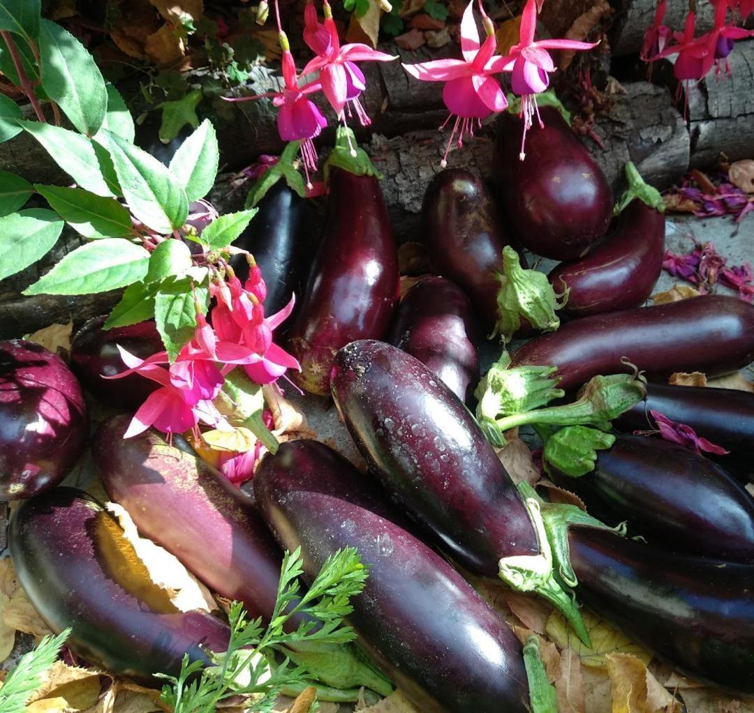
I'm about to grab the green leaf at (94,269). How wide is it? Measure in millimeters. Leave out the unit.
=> 25
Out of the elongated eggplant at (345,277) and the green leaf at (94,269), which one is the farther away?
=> elongated eggplant
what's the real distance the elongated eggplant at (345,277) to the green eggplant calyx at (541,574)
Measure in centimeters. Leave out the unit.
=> 24.5
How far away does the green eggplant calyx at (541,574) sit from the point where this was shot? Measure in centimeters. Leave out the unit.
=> 59.1
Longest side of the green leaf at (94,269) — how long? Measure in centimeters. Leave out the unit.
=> 6.4
